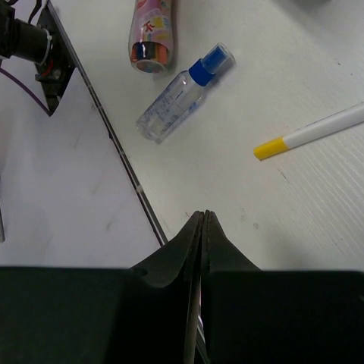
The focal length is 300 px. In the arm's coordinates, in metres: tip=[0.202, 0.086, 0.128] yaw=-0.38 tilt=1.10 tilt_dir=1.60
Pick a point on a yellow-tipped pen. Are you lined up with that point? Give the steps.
Yellow-tipped pen: at (334, 124)
Where the gripper would land if lowered straight down: (300, 215)
Gap right in the image ≈ 0.030 m
Gap up in the image ≈ 0.070 m
Image right, in the arm's axes = (cos(yaw), sin(yaw)) = (cos(-0.38), sin(-0.38)) = (0.929, -0.371)
Image up, in the arm's axes = (-sin(yaw), cos(yaw)) = (0.371, 0.929)
Move = gap right * image right + gap up * image up = 0.030 * (0.929, -0.371) + 0.070 * (0.371, 0.929) = (0.054, 0.054) m
Goal = tip + move = (0.202, 0.086) + (0.054, 0.054) = (0.256, 0.140) m
Length of the move = sqrt(0.054^2 + 0.054^2) = 0.076 m
Lined up (within 0.02 m)? 0.076 >= 0.02, so no
